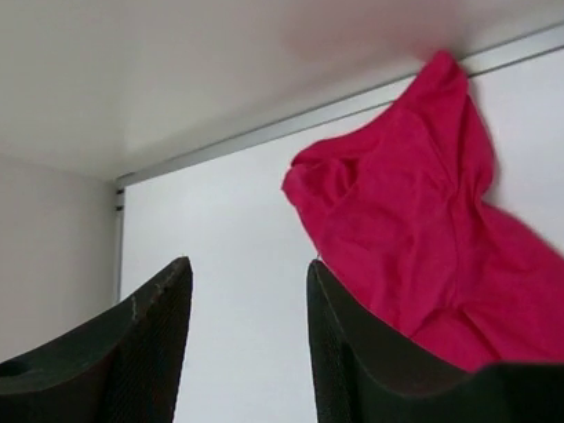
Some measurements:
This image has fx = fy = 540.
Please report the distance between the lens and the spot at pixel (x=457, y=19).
49.4 cm
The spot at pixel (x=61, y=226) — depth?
86.1 cm
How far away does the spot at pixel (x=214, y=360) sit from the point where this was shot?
70.5 cm
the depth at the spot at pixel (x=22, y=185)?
81.8 cm
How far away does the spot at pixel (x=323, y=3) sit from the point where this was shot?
45.1 cm
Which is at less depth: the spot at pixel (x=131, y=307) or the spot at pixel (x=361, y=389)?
the spot at pixel (x=361, y=389)
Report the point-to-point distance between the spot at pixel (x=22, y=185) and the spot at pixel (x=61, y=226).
8.9 cm
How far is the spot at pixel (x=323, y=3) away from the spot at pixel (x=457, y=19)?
13.3 cm
